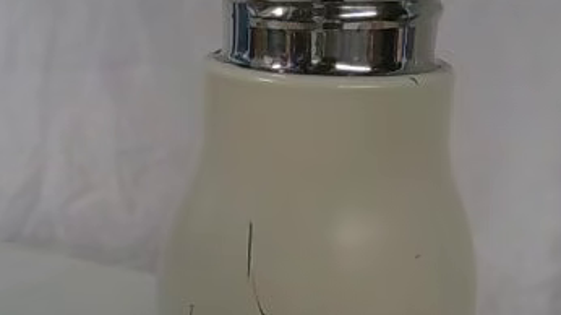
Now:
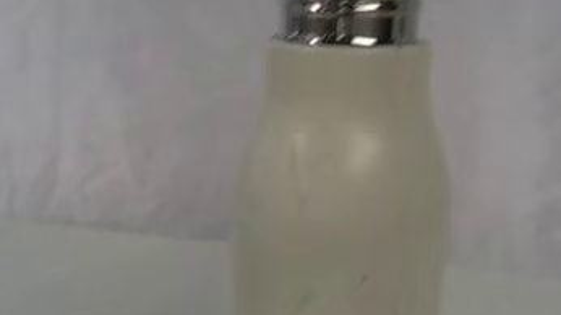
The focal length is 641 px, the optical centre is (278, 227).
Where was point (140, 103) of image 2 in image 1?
[134, 124]
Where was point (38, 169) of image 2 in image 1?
[20, 184]
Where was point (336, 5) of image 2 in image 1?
moved
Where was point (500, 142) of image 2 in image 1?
[522, 202]
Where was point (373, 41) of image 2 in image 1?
moved
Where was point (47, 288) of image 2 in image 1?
out of view
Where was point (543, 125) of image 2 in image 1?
out of view
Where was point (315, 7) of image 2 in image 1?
moved
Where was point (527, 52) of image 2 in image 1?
out of view
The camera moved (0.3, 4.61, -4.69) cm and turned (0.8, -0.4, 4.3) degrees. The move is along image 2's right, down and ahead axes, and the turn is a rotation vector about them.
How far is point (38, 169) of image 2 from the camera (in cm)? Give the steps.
Same point in image 1: (20, 184)
Lens distortion: small
Without the rotation = (20, 184) rotated by (-0.8, 0.4, -4.3) degrees = (23, 212)
Shift in y = 212 - 169 = 43 px
Pixels from centre = 212 - 227 = -15 px
Depth = (focal length · move down - pixels from centre · move ahead) / shift = (641 · 4.61 - (-15) · (-4.69)) / 43 = (2955.01 - 70.35) / 43 = 2884.66 / 43 = 67.1 cm
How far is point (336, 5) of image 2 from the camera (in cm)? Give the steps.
Same point in image 1: it moved, so can't triangulate
Depth ≈ 16.8 cm
